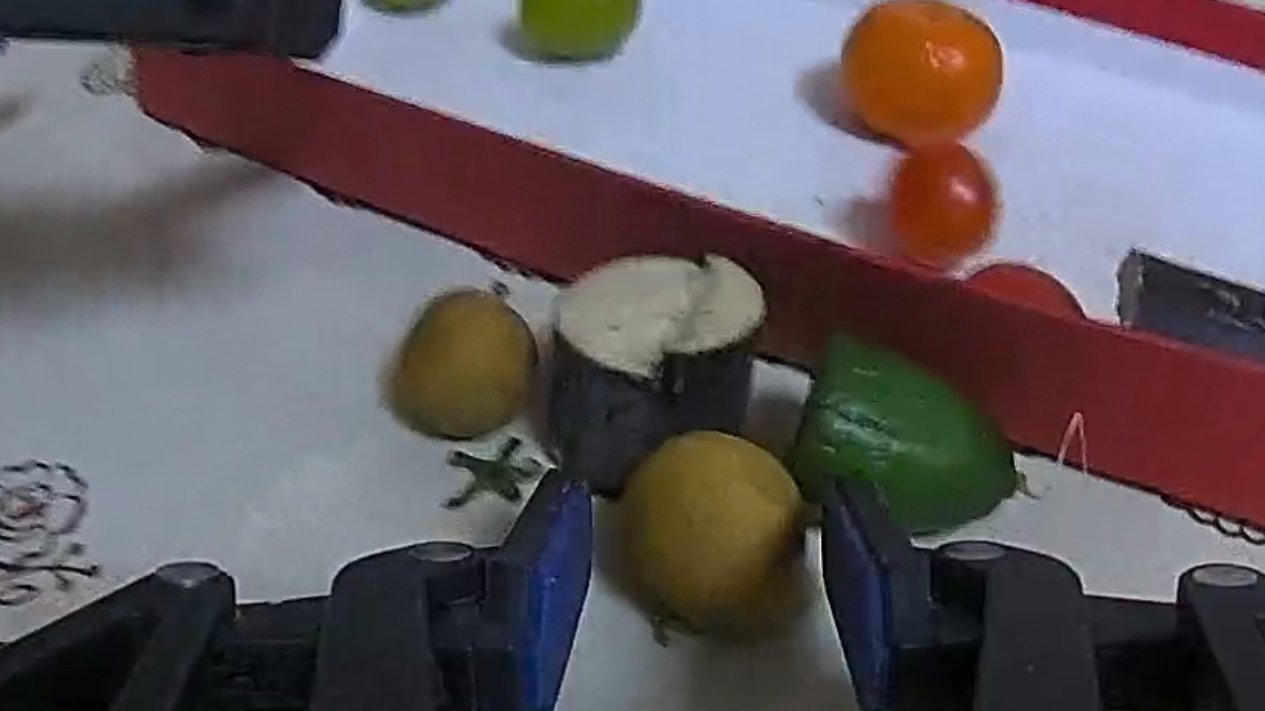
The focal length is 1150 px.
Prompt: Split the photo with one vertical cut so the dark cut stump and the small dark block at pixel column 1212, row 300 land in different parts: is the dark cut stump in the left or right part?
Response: Left.

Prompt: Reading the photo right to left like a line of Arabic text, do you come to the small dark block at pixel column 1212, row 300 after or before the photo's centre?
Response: Before.

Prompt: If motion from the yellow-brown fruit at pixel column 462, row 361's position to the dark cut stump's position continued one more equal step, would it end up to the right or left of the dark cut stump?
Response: Right.

